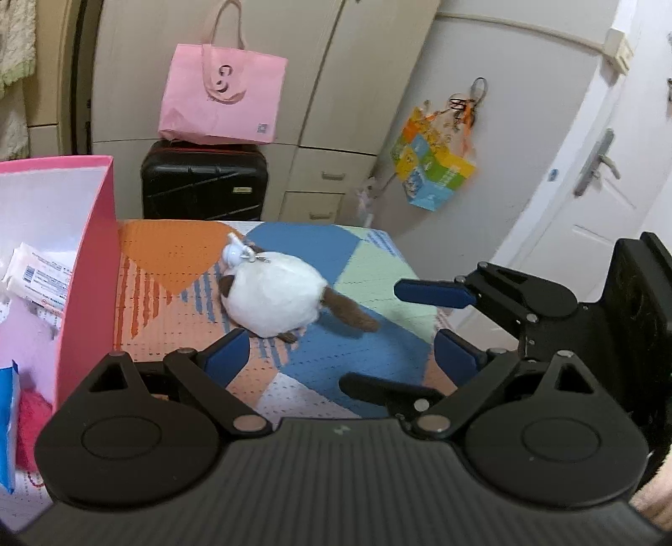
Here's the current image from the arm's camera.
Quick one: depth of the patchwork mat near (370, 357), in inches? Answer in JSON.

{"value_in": 11.1}

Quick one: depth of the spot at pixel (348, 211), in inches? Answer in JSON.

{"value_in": 49.3}

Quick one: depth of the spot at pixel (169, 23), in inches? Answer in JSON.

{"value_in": 22.1}

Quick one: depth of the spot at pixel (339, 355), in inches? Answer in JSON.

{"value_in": 10.8}

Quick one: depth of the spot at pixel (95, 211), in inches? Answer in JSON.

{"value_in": 6.4}

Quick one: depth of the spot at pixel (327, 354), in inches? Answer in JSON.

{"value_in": 10.7}

